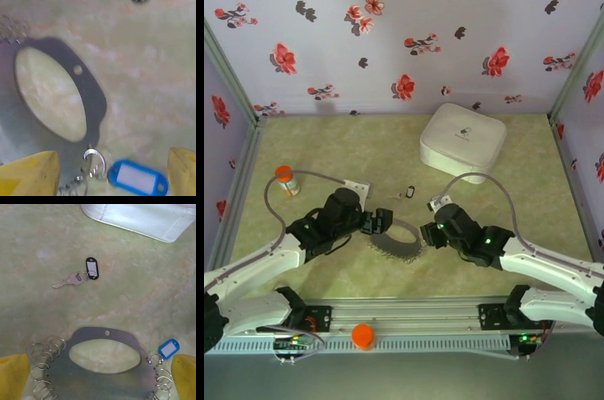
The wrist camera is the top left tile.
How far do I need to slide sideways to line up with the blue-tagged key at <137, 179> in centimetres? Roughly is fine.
right 2cm
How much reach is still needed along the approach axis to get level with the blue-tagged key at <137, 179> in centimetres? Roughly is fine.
approximately 7cm
